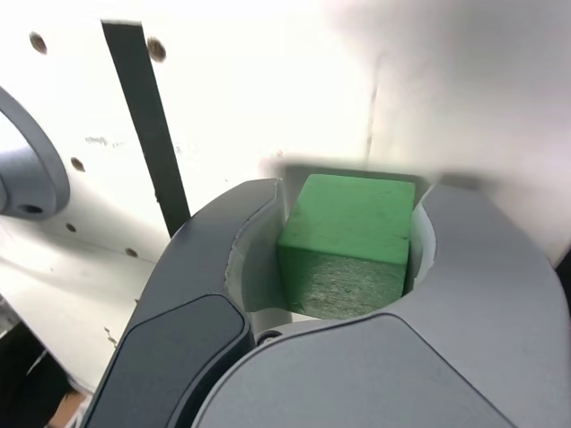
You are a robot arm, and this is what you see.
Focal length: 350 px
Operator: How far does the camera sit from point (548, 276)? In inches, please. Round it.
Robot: Around 3 in.
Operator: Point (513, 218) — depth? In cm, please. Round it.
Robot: Around 13 cm.
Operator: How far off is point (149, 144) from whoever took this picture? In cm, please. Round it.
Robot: Around 17 cm.
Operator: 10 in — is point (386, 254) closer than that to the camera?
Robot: Yep.
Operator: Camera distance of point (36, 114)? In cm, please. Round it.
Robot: Around 19 cm.
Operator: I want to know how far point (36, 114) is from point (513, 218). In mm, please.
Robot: Around 236 mm.
